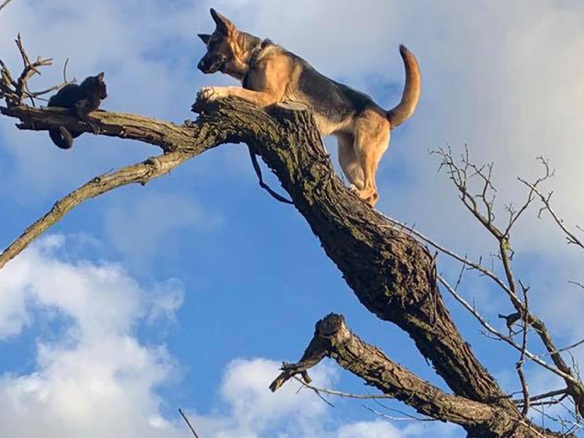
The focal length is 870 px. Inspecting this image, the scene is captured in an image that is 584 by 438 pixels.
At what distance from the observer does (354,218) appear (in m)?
5.12

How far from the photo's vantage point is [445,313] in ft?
17.3

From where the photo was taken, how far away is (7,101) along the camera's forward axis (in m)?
4.94

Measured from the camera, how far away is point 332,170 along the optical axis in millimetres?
5234

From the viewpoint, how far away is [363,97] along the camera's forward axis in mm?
7195

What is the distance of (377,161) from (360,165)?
14 cm

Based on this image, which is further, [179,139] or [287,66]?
[287,66]

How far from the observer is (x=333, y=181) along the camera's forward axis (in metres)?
5.21

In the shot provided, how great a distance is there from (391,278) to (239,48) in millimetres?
3334

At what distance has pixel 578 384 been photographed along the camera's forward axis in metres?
5.20

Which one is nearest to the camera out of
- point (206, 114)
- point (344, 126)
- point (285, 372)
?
point (285, 372)

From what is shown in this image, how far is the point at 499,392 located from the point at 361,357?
41.1 inches

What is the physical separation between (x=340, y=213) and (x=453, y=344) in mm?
1055

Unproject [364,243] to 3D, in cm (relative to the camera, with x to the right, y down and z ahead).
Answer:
(42, 14, 506)

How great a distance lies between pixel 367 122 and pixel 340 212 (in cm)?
204

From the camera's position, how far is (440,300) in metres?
5.27

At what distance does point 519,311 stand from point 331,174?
1.35 metres

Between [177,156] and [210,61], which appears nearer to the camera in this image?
[177,156]

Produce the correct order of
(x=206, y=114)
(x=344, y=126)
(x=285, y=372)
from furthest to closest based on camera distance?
(x=344, y=126), (x=206, y=114), (x=285, y=372)

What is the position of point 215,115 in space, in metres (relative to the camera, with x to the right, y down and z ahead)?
(-0.48, -0.65, 5.40)

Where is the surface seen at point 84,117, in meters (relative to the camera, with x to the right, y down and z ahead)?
(-1.23, -0.60, 5.11)

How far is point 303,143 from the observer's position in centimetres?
529
